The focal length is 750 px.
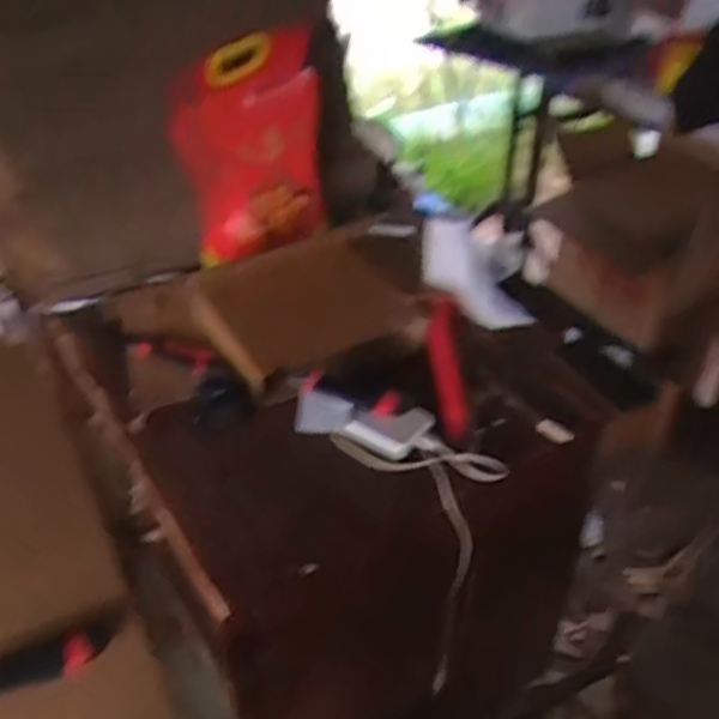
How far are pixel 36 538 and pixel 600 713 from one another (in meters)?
1.164

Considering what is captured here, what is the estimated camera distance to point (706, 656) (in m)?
1.285

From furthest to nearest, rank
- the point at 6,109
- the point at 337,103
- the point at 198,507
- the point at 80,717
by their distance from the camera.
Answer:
the point at 337,103 > the point at 6,109 > the point at 198,507 > the point at 80,717

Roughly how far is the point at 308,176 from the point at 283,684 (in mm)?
827

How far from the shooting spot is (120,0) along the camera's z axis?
1.066 metres

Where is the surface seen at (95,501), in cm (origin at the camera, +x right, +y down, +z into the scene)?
(-34.8, 18.7, 99.2)

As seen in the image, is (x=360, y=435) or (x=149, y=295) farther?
(x=149, y=295)

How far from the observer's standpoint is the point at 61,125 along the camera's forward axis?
1212mm

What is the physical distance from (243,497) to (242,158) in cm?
58.2

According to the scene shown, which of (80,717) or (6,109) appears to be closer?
(80,717)

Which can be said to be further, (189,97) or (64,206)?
(64,206)

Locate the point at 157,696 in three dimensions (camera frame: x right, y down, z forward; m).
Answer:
(-0.207, 0.346, 0.772)

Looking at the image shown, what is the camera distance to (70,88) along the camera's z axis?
117.0 cm

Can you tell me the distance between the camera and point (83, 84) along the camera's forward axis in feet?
3.814

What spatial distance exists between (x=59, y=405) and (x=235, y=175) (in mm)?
457

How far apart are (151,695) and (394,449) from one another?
0.403 metres

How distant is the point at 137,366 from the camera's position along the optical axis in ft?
3.666

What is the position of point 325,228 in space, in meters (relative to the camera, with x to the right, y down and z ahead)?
(-0.063, -0.242, 1.391)

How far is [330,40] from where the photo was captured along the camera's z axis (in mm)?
1237

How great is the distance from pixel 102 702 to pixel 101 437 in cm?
40.9

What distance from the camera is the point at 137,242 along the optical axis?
1.343m

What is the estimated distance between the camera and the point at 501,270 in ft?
4.819

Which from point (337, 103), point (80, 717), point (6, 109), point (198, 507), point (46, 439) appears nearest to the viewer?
point (80, 717)
